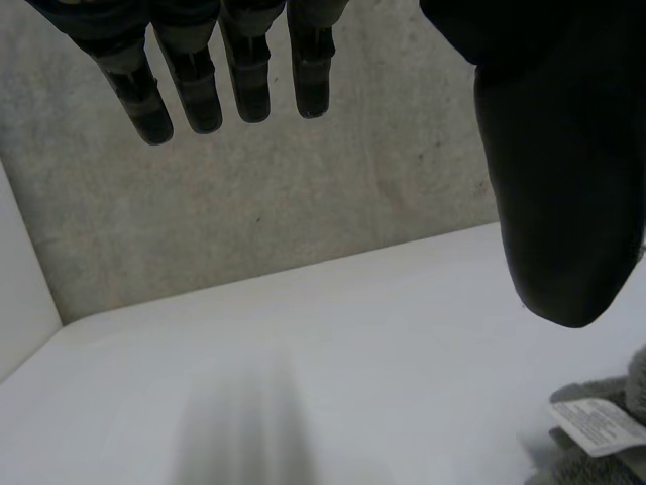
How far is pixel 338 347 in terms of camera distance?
0.406 meters

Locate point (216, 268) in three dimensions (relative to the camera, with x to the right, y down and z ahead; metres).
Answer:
(-0.188, 0.039, 0.695)

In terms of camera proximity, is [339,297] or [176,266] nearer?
[339,297]

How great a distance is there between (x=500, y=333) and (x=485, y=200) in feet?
1.464

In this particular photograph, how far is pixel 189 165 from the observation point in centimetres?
65.0

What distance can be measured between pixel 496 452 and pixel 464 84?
64.0cm

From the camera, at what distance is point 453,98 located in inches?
27.82

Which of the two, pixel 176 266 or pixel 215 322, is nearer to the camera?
pixel 215 322

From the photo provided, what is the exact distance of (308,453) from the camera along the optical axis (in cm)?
26.8

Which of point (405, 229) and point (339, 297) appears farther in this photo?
point (405, 229)

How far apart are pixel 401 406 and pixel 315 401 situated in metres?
0.070

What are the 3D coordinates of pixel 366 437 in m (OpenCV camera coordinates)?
(0.030, 0.132, 0.273)

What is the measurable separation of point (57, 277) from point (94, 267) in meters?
0.060

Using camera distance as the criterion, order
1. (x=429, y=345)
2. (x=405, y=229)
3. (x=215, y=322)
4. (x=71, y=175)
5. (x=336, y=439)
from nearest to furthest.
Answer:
(x=336, y=439) < (x=429, y=345) < (x=215, y=322) < (x=71, y=175) < (x=405, y=229)

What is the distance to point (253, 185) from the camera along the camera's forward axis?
26.61 inches

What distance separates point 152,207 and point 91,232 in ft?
0.352

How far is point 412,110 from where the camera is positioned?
2.288ft

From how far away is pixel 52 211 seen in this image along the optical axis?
62.9cm

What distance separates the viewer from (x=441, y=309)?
44.7 centimetres

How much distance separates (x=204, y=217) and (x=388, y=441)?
50.9 centimetres

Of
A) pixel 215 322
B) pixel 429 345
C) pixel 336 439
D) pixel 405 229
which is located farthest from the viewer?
pixel 405 229

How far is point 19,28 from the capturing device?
56.8 cm

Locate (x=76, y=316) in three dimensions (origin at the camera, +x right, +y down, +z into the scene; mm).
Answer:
(-420, 120, 665)
